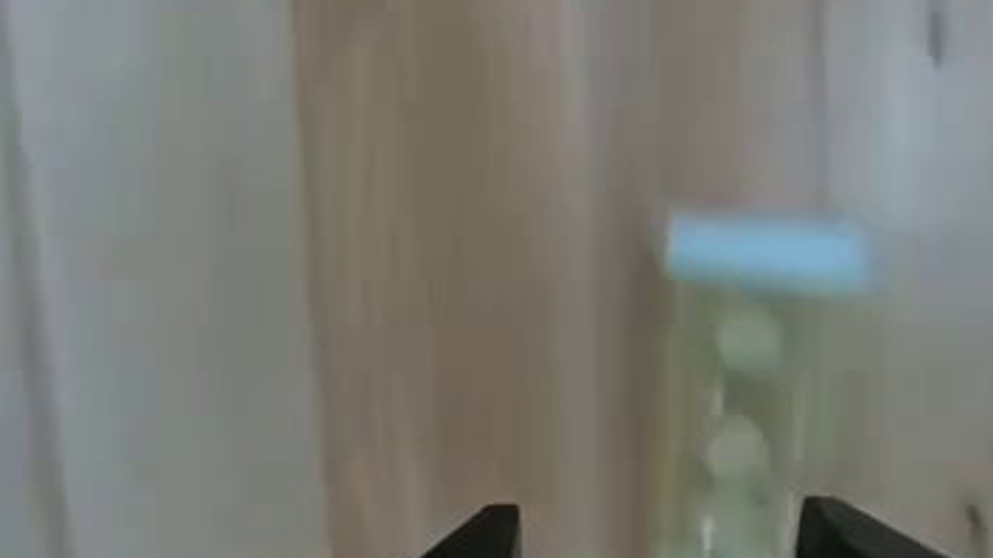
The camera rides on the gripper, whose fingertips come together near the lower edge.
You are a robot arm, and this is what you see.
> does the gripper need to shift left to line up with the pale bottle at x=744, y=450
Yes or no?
no
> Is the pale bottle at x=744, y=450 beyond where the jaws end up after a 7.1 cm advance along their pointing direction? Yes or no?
no
